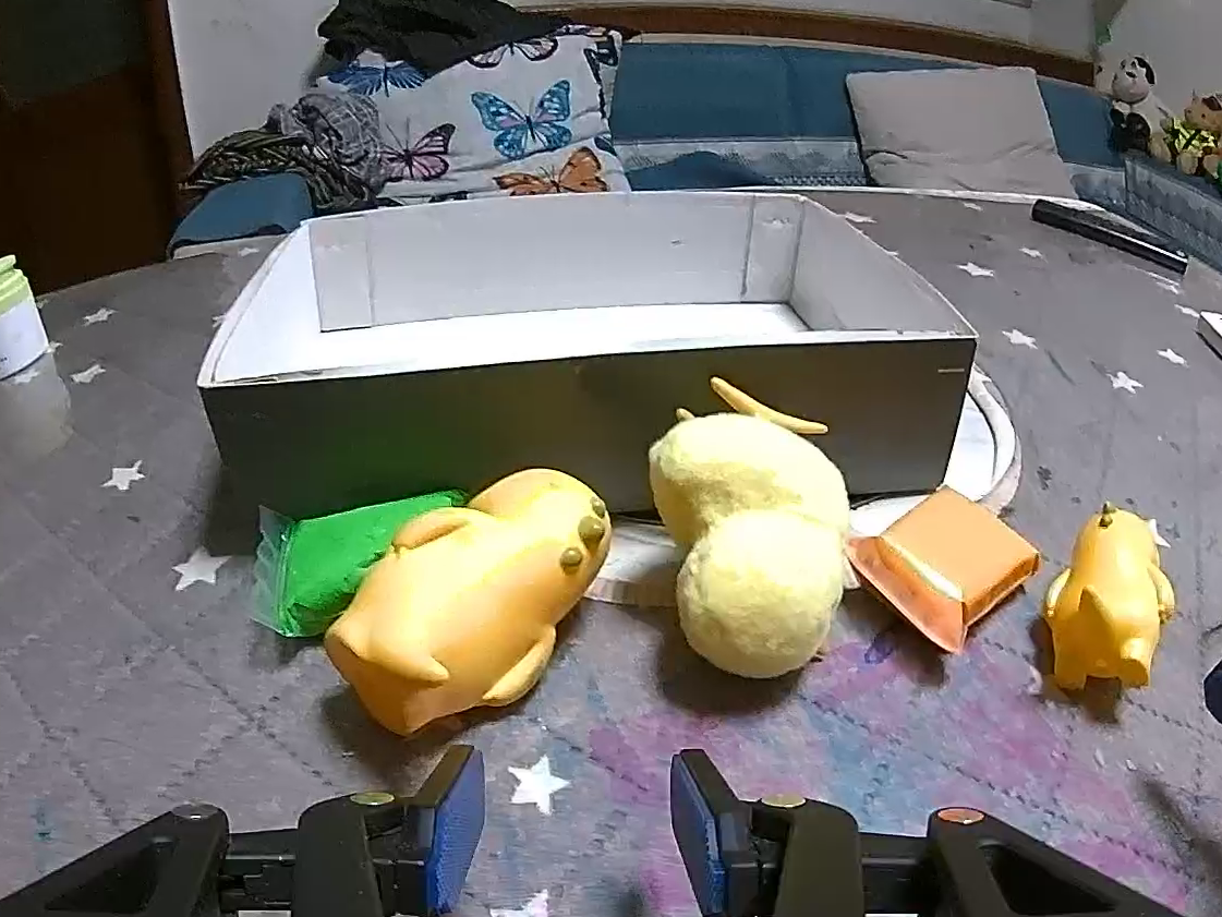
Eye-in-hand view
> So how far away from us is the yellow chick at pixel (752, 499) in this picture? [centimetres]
22.7 cm
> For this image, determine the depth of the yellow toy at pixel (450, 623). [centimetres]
20.7 cm
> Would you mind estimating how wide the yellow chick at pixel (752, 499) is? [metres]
0.053 m
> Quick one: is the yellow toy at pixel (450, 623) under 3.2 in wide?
yep
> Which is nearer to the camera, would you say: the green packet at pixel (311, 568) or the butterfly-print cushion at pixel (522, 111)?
the green packet
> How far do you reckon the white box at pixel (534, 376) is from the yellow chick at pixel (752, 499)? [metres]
0.082 m
